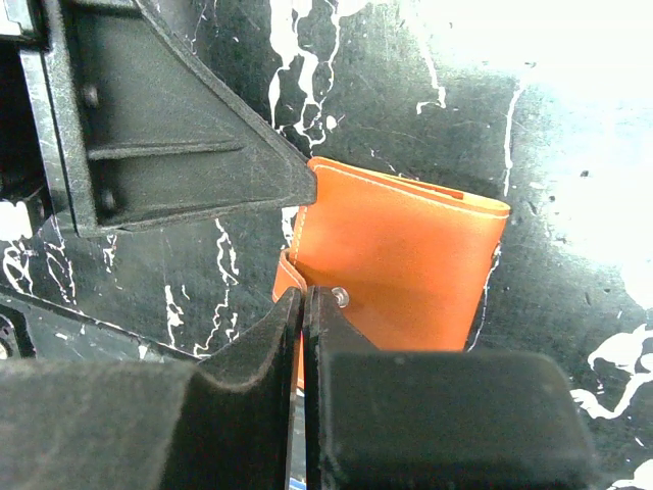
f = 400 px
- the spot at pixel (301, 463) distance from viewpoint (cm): 24
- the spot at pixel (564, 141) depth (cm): 13
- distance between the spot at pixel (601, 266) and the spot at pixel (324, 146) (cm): 11
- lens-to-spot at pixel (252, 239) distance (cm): 19
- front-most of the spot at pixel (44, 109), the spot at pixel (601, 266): spot at pixel (44, 109)
